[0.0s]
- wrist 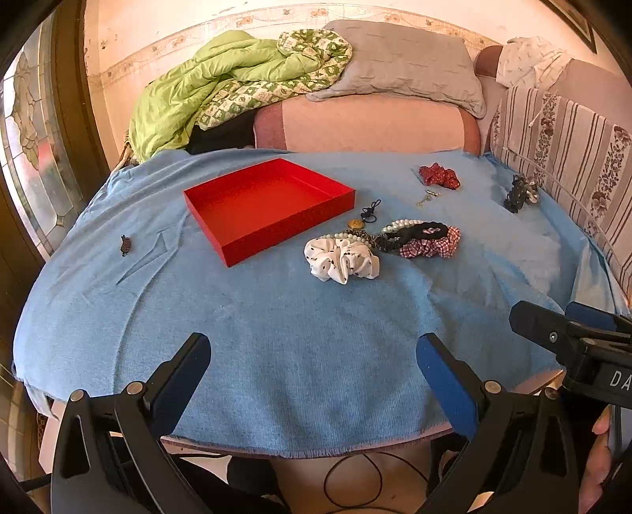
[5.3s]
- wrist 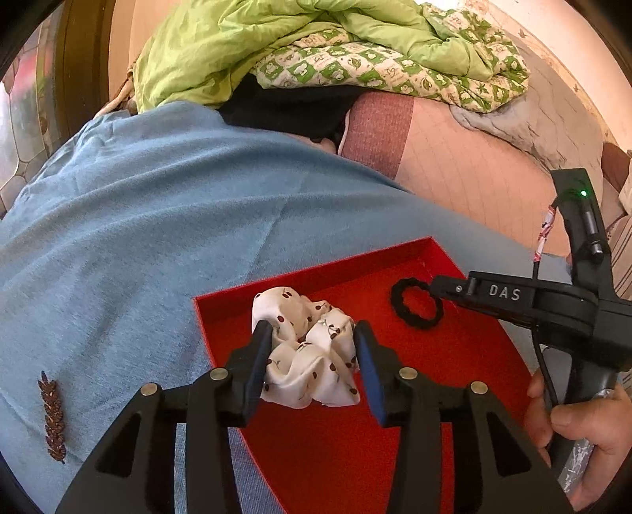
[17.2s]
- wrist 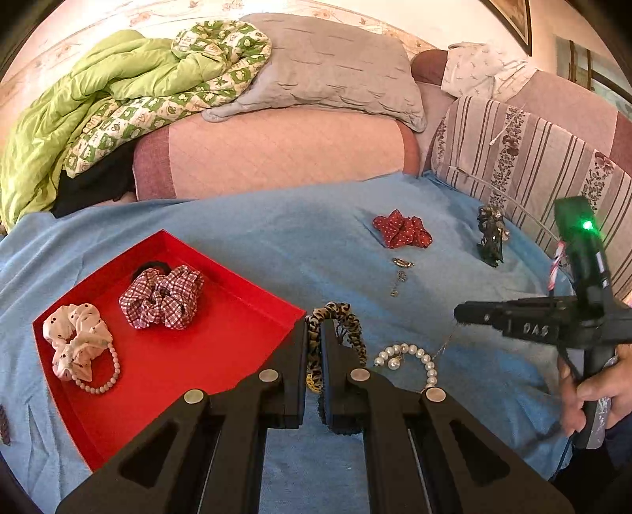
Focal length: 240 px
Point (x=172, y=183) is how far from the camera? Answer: 437 mm
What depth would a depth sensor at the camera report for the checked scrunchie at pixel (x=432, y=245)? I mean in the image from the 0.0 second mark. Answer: 286 mm
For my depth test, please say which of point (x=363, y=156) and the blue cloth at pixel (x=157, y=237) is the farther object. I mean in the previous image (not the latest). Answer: point (x=363, y=156)
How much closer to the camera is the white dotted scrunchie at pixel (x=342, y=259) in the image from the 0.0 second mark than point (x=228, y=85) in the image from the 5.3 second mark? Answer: 89 mm
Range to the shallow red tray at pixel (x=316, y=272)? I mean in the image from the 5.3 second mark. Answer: 179 mm
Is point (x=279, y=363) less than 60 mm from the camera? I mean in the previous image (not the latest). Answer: no
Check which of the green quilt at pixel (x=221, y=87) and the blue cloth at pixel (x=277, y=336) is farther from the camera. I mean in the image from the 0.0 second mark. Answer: the green quilt
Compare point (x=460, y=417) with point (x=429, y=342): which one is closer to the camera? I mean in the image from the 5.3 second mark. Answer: point (x=460, y=417)
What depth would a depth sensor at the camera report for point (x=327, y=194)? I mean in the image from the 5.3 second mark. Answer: 295 mm
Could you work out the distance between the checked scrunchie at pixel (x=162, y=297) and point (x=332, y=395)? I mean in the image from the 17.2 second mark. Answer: 217 mm
